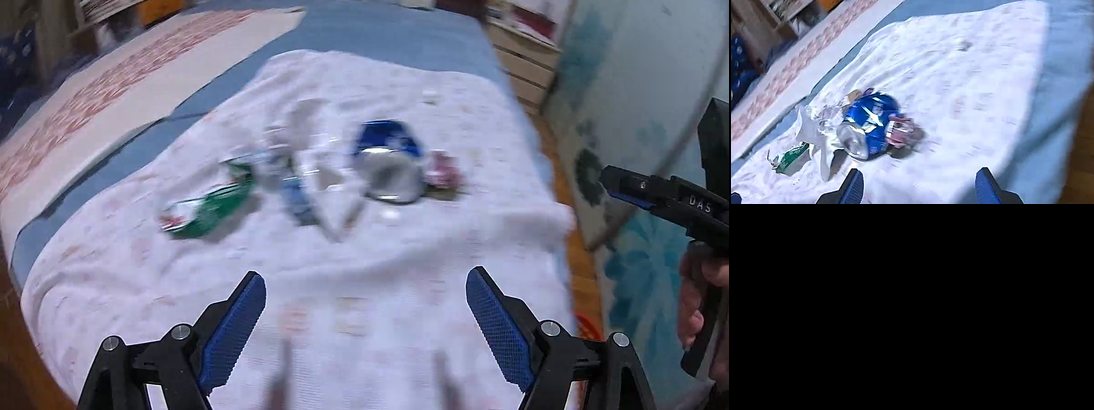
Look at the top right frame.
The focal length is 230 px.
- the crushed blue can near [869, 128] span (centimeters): 10.8
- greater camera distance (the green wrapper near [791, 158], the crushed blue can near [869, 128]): green wrapper
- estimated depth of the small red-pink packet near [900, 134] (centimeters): 29.3
